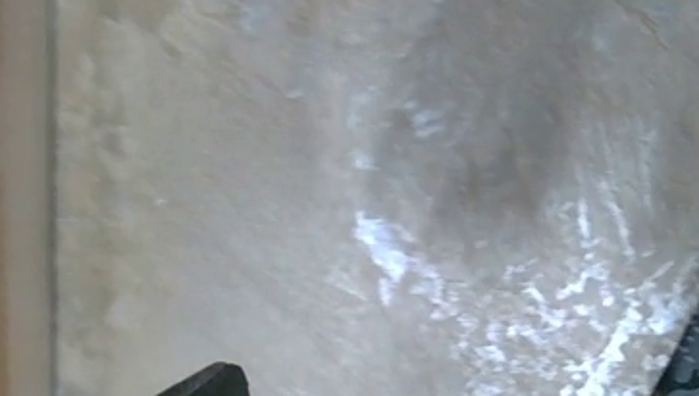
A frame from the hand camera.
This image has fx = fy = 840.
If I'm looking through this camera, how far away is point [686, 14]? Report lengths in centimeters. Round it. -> 13 centimeters.
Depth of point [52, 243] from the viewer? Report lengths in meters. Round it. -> 0.23 meters.
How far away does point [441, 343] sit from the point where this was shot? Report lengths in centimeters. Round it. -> 18 centimeters.
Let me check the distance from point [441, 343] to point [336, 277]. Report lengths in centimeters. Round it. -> 3 centimeters.
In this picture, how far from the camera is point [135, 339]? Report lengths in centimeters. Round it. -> 22 centimeters.
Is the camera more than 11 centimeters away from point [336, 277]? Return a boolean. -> True
